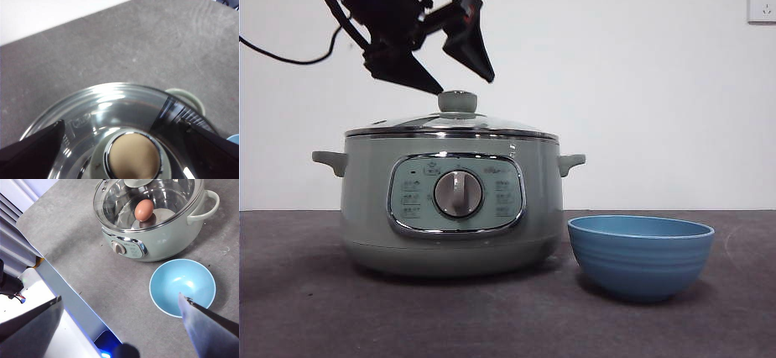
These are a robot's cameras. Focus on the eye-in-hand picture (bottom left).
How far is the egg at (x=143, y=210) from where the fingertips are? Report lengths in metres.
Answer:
0.321
